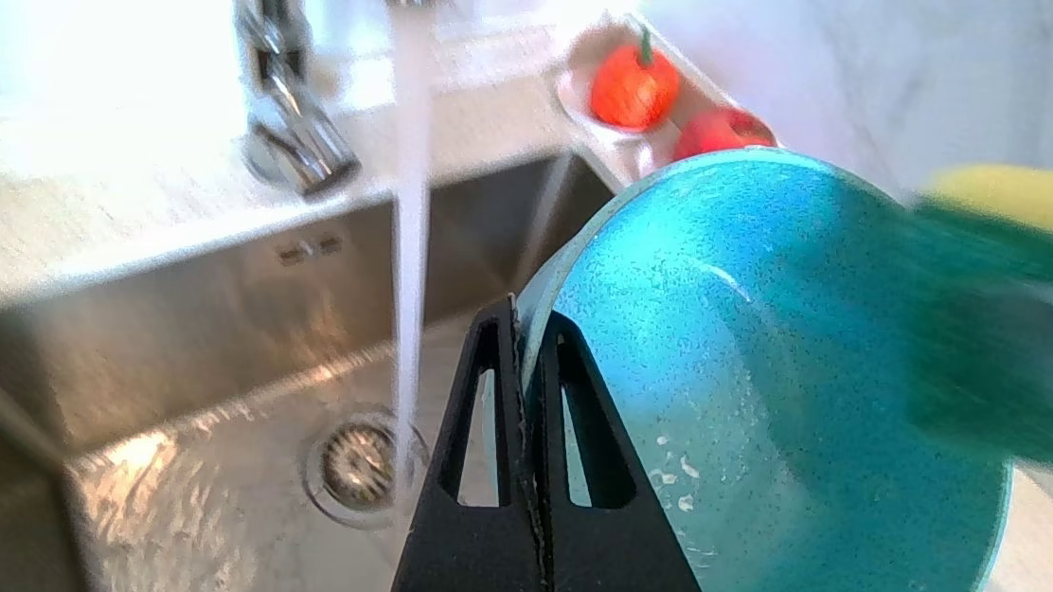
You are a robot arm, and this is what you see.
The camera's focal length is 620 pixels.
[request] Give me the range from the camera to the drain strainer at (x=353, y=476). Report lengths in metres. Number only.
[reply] 0.563
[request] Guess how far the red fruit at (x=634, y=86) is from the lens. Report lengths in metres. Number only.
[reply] 0.491
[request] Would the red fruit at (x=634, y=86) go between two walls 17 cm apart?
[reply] yep
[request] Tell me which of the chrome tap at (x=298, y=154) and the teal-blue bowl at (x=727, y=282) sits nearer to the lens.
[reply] teal-blue bowl
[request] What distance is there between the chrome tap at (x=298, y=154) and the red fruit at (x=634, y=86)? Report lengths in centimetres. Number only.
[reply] 28.8
